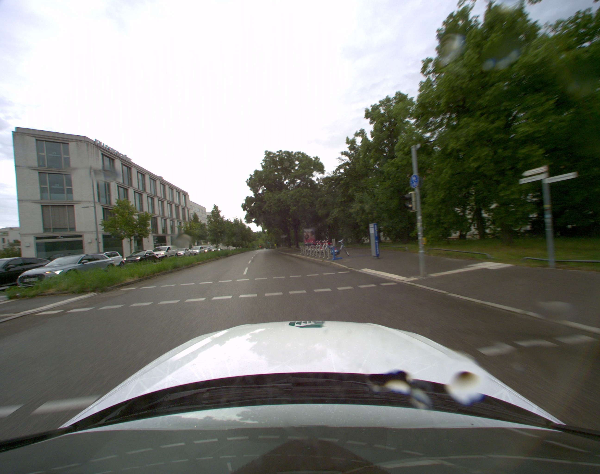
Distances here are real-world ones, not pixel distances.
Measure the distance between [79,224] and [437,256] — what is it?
3986 cm

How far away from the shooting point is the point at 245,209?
30.2m

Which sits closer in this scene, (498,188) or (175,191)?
(498,188)

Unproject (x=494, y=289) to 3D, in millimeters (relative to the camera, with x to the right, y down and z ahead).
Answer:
(4471, 1239, 5265)

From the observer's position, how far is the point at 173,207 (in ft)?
181

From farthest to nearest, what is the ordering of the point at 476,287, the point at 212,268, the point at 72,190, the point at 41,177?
the point at 72,190 > the point at 41,177 > the point at 212,268 > the point at 476,287

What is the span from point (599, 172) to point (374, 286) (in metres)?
14.1

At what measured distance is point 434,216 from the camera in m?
13.4

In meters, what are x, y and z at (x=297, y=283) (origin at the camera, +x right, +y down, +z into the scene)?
(-0.22, 1.58, 7.52)

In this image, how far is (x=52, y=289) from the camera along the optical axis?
8175mm

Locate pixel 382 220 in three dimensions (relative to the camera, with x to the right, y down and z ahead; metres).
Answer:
(6.34, -1.21, 18.28)

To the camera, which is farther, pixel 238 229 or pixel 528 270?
pixel 238 229

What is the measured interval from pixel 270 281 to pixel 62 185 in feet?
143

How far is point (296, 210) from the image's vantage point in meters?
24.2

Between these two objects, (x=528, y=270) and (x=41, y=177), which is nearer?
(x=528, y=270)

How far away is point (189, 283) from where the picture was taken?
28.1 ft

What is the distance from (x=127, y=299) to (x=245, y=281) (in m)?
3.47

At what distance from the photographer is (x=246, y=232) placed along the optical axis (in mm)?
56718

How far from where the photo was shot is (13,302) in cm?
687

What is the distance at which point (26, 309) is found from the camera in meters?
5.82

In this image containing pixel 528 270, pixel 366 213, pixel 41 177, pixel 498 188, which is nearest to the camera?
pixel 528 270

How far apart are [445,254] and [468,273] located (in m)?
4.13

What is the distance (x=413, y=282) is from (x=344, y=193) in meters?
15.6
